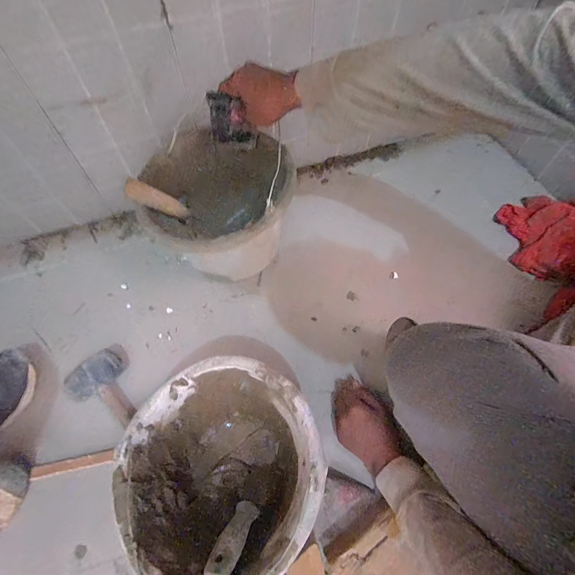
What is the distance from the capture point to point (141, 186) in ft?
1.765

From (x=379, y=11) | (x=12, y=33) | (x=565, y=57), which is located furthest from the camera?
(x=379, y=11)

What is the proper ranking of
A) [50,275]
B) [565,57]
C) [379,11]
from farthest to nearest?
1. [50,275]
2. [379,11]
3. [565,57]

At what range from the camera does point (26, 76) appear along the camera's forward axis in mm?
543

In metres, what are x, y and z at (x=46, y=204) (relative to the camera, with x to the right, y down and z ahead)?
(-0.544, -0.182, 0.717)

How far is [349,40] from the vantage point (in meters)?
0.661

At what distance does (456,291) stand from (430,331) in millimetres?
256

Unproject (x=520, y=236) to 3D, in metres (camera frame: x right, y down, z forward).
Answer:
(0.496, -0.102, 0.718)

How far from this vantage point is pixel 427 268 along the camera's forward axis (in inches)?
28.20

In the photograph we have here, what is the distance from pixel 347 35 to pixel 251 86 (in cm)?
29.2

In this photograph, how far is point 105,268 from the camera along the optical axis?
708mm

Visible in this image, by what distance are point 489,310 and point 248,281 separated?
47.7 centimetres

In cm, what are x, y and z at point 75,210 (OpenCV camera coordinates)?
(-49.9, -17.6, 74.8)

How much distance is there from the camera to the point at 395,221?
0.783 meters

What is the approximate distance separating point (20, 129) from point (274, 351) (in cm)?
62.4

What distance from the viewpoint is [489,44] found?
0.302 m

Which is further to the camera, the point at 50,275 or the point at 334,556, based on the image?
the point at 50,275

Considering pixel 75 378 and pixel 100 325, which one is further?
pixel 100 325

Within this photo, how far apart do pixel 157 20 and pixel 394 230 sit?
23.20 inches

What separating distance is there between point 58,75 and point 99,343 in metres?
0.470

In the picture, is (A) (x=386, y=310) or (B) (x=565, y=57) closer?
(B) (x=565, y=57)

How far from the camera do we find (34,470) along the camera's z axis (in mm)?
486

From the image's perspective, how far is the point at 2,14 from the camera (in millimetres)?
483
